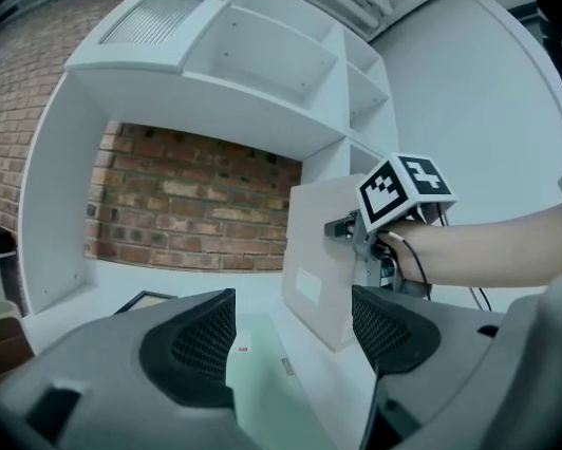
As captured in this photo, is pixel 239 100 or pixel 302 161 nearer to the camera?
pixel 239 100

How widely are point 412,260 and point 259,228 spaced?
0.505 meters

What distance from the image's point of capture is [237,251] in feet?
1.846

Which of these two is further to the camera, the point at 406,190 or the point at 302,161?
the point at 302,161

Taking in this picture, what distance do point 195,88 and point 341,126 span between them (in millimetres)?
355

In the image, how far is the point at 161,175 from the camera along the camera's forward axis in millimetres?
445

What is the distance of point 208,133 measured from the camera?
1.374 ft

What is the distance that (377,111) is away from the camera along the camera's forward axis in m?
0.520

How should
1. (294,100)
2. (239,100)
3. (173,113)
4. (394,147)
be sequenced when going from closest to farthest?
(239,100) → (173,113) → (394,147) → (294,100)

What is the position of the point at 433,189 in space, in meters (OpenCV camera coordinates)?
(0.143, -0.031, 0.111)

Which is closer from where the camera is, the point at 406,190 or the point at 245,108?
the point at 406,190

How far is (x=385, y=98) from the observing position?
469 mm

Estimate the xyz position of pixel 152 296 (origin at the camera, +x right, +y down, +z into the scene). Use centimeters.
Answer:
(-35.8, 20.5, 36.9)

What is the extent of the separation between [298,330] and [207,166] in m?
0.561

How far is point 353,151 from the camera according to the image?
0.402 metres

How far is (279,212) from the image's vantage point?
0.619 m

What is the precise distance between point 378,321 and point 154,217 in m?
0.599

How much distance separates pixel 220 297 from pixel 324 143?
0.457 m

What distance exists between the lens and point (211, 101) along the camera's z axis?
278 millimetres

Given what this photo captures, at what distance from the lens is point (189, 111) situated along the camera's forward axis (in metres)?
0.308

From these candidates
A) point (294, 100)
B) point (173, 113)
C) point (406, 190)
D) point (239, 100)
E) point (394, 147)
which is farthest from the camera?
point (294, 100)

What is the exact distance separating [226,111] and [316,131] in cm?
22.6

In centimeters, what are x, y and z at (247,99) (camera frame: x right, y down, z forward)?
(-7.2, -25.6, 27.1)
